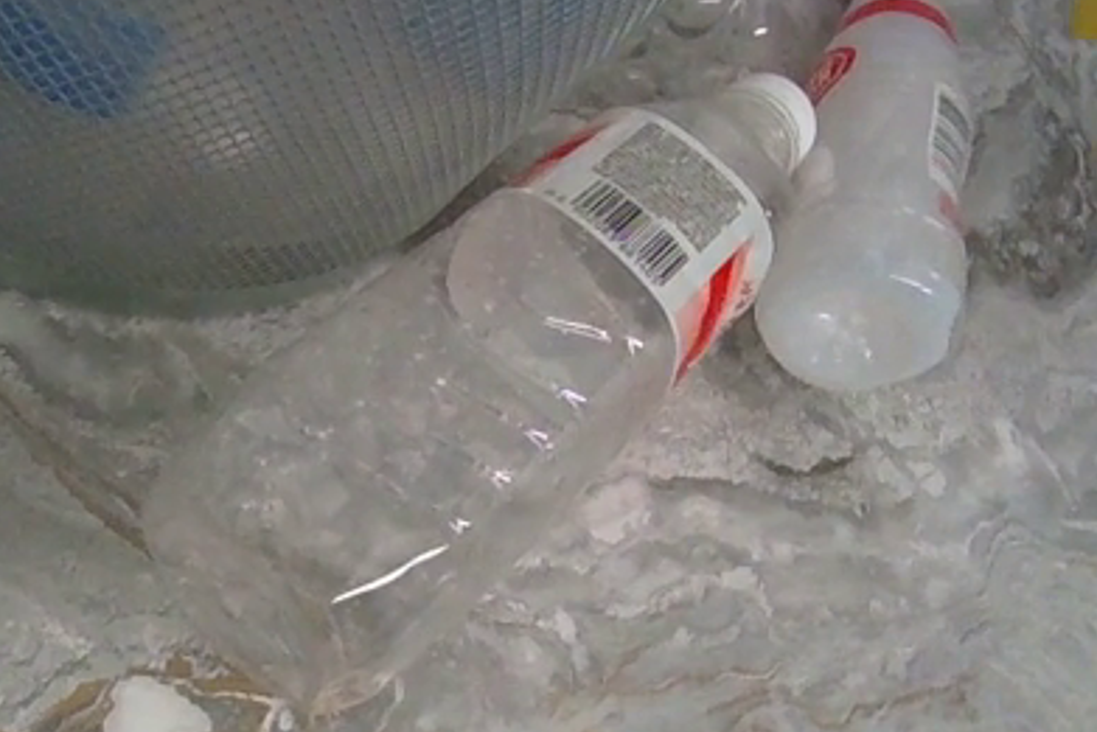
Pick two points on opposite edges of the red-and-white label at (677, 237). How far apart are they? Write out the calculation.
True span ≈ 5.7 cm
Edge pixels: (590, 130), (739, 312)
Apparent span = √((739 − 590)² + (312 − 130)²) = 235 px
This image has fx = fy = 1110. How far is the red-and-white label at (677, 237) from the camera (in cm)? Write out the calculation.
Depth = focal length × true span ÷ apparent span = 1110 × 5.7 ÷ 235 = 26.9 cm
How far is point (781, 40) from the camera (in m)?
0.40
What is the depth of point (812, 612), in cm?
31.8
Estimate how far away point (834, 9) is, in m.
0.42
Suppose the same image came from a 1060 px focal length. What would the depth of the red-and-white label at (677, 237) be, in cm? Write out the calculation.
Depth = focal length × true span ÷ apparent span = 1060 × 5.7 ÷ 235 = 25.7 cm
